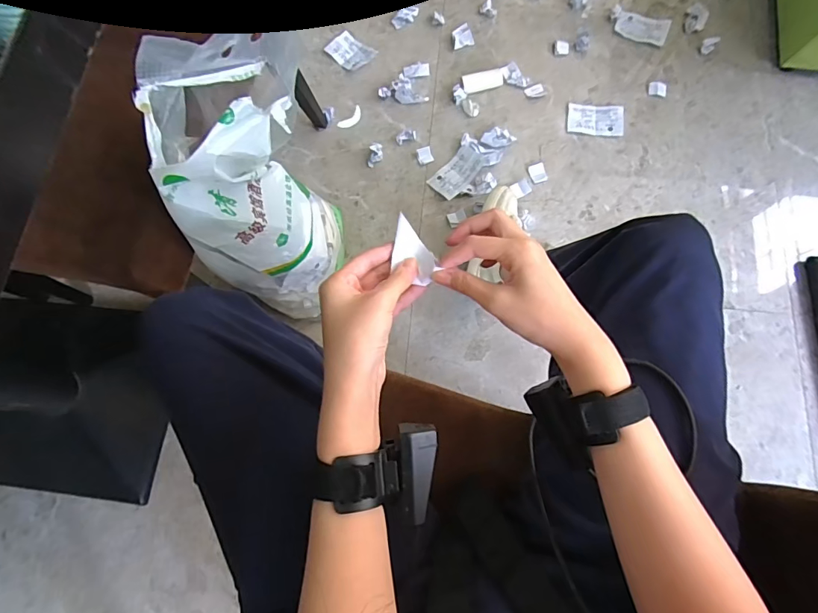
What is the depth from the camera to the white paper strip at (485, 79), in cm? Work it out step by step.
Edge pixels: (462, 85), (503, 77)
Physical size across the view ≈ 10.3 cm
Apparent size = √((503 - 462)² + (85 - 77)²) = 42 px
Focal length ≈ 440 px
Depth = focal length · physical size / apparent size = 440 · 10.3 / 42 = 107.9 cm
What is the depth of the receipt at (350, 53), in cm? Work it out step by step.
Edge pixels: (333, 38), (365, 65)
Physical size across the view ≈ 10.7 cm
Apparent size = √((365 - 333)² + (65 - 38)²) = 42 px
Depth = focal length · physical size / apparent size = 440 · 10.7 / 42 = 112.1 cm
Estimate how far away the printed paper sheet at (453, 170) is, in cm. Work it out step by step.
Edge pixels: (478, 152), (437, 193)
Physical size across the view ≈ 13.4 cm
Apparent size = √((478 - 437)² + (193 - 152)²) = 58 px
Depth = focal length · physical size / apparent size = 440 · 13.4 / 58 = 101.7 cm
